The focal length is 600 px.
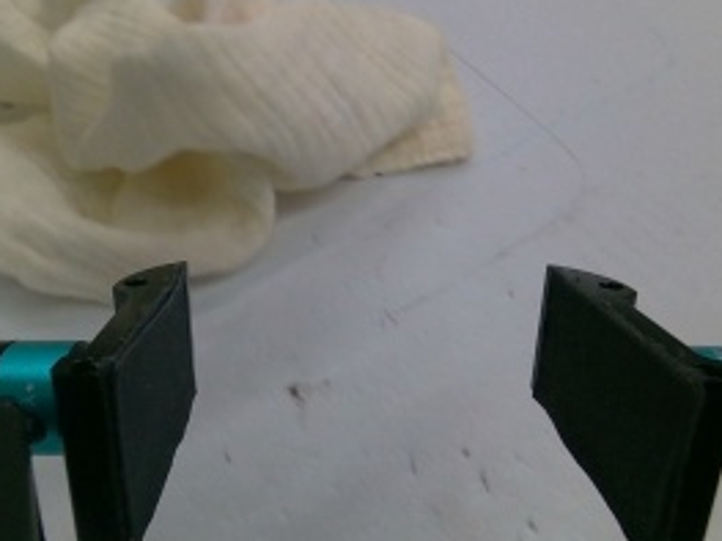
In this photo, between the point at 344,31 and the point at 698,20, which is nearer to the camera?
the point at 344,31

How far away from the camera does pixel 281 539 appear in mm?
147

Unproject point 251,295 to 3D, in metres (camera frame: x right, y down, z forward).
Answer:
(-0.035, 0.008, 0.188)

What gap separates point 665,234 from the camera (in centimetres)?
26.0

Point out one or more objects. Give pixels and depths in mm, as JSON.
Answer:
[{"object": "cloth", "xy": [141, 127], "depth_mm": 163}]

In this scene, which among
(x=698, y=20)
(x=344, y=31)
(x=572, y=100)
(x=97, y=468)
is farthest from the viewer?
(x=698, y=20)

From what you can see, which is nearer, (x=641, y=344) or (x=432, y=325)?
(x=641, y=344)

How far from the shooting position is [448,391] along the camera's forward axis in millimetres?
185

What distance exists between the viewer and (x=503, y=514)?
16.6 centimetres

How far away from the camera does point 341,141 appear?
0.191 m

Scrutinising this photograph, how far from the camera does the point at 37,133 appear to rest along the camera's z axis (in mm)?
189

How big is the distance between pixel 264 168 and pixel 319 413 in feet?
0.252

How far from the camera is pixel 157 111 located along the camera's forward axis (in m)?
0.161

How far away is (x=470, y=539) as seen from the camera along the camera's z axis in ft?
0.523

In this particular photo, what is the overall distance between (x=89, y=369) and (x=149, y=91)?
4.36 inches

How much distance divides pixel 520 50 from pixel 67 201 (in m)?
0.242

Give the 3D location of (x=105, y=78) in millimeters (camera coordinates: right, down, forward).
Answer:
(-72, -54, 161)

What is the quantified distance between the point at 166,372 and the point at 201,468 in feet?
0.248
